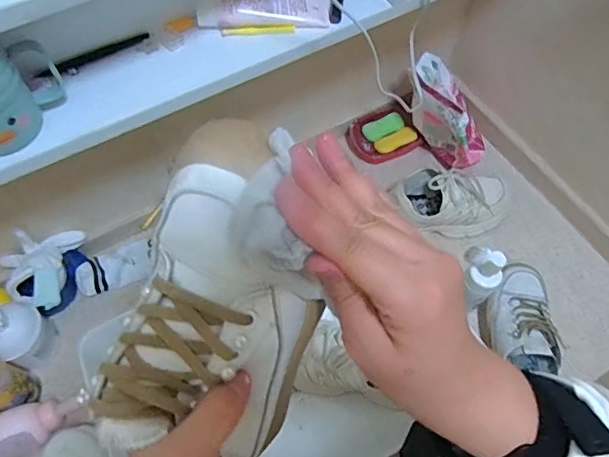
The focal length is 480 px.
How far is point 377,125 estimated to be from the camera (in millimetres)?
923

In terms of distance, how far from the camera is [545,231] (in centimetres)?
85.9

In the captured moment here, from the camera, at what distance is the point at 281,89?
859 mm

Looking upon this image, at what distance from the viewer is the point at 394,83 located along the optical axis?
3.033 ft

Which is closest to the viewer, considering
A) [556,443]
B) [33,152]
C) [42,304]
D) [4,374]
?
[556,443]

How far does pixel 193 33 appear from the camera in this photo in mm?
530

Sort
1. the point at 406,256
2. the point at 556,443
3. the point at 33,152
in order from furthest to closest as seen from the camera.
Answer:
the point at 33,152 > the point at 556,443 > the point at 406,256

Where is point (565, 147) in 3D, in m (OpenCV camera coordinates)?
(0.459, -0.144, 0.877)

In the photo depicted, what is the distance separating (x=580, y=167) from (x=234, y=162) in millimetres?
833

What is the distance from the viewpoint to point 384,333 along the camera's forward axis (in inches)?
9.17

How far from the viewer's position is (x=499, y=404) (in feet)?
0.834

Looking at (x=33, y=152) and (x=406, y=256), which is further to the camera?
(x=33, y=152)

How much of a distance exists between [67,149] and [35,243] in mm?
275

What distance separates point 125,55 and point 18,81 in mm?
129

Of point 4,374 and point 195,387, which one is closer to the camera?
point 195,387

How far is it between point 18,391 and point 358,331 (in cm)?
62.9

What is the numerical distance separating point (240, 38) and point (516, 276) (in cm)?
54.8

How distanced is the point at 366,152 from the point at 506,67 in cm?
28.6

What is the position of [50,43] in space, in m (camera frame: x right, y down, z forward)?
(-0.299, -0.217, 0.548)

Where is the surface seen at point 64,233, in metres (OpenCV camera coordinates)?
(-0.386, 0.008, 0.753)

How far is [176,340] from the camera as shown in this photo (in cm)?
23.3

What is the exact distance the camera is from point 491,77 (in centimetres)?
91.1

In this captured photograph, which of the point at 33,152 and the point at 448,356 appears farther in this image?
the point at 33,152
